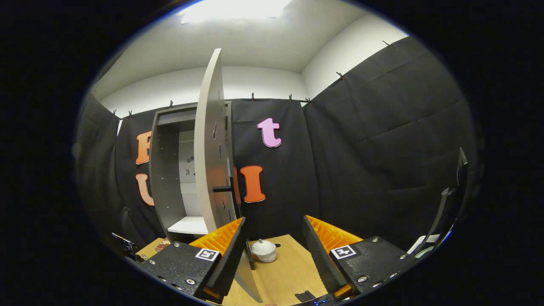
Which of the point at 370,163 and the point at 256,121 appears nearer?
the point at 370,163

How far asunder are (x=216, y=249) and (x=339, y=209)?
83.3 centimetres

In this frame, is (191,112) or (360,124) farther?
(360,124)

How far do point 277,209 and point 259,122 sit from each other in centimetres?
61.5

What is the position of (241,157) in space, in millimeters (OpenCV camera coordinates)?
(-177, 4, 755)

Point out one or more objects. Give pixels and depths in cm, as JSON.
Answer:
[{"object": "small white pot", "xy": [263, 250], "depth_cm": 43.1}, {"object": "dark handle", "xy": [223, 189], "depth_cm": 16.8}]

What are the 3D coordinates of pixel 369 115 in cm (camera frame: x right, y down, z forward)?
(51.3, -24.6, 55.7)

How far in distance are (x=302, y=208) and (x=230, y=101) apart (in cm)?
77.8

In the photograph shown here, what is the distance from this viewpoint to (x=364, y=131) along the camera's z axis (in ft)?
1.960

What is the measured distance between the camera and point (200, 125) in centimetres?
14.6

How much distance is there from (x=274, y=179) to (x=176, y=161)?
0.552m

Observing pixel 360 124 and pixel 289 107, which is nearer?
pixel 360 124

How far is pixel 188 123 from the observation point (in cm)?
45.3

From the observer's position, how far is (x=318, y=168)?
0.866 m

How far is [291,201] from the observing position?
0.788 meters

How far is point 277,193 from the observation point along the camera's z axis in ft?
2.544

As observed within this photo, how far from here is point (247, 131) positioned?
792 millimetres

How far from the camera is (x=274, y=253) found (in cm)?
44.1
